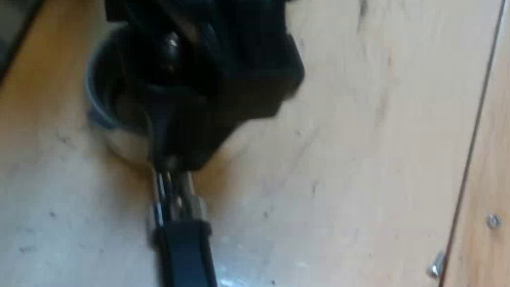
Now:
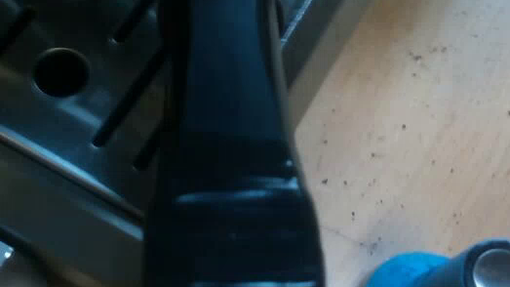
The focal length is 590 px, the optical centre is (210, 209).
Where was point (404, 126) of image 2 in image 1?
[52, 214]
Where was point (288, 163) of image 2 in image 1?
moved
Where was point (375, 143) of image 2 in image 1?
[24, 238]
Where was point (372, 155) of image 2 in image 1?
[22, 251]
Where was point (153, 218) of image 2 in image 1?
moved
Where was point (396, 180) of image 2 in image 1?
[45, 272]
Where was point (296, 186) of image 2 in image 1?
moved
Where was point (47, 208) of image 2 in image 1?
out of view
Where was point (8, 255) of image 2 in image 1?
out of view
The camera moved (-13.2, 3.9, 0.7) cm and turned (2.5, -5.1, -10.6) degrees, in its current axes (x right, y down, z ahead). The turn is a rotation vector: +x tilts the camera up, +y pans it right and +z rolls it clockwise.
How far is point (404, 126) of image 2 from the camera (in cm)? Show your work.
Match in image 1: (52, 214)
Lens distortion: small
Without the rotation = (52, 214) rotated by (-2.5, 5.1, 10.6) degrees = (106, 215)
Disparity in x = 106 - 404 = -298 px
Pixels from centre = 106 - 210 = -104 px
Depth = (focal length * move right - pixels from centre * move ahead) / disparity = (590 * (-13.2) - (-104) * 0.7) / (-298) = (-7788 - (-72.8)) / (-298) = -7715.2 / (-298) = 25.9 cm
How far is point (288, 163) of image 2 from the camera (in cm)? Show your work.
Match in image 1: it moved, so can't triangulate
Estimated depth ≈ 9.4 cm
